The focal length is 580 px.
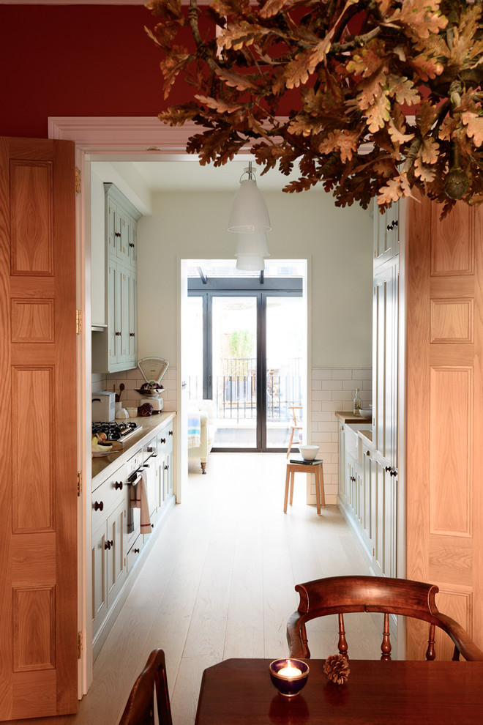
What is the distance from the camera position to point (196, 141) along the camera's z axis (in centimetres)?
93

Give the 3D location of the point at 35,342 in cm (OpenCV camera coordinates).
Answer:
(-87, -9, 244)

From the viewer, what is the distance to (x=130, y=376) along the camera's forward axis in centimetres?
610

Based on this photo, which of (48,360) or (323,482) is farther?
(323,482)

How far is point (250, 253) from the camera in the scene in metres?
4.46

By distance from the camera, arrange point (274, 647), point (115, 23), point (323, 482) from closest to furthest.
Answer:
point (115, 23) < point (274, 647) < point (323, 482)

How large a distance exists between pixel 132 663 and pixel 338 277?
169 inches

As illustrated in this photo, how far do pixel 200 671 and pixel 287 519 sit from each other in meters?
2.70

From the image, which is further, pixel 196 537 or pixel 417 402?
pixel 196 537

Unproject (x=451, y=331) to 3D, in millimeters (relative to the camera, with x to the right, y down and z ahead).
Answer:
(875, -130, 2406)

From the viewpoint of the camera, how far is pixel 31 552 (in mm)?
2455

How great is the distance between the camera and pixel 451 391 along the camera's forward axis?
242 cm

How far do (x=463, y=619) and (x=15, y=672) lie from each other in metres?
1.91

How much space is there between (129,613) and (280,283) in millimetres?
6180

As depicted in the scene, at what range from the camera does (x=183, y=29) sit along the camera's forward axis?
2.38 meters

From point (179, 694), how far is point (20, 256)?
211cm

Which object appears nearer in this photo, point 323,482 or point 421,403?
point 421,403

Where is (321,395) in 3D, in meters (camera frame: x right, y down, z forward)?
(0.85, 0.35, 6.13)

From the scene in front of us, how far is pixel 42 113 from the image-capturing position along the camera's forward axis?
96.6 inches

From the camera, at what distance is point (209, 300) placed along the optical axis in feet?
29.9

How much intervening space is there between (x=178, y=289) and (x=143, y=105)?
3.69m

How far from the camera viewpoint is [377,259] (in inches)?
143

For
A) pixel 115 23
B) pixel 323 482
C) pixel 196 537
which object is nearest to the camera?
pixel 115 23
